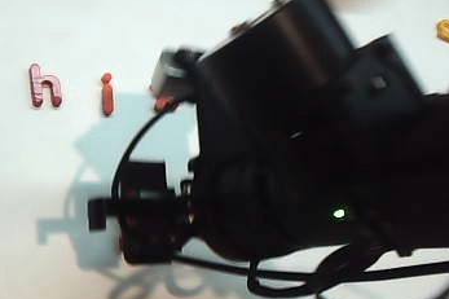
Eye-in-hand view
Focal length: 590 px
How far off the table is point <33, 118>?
Its height is 0.0 cm.
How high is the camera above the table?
The camera is at 40.8 cm.
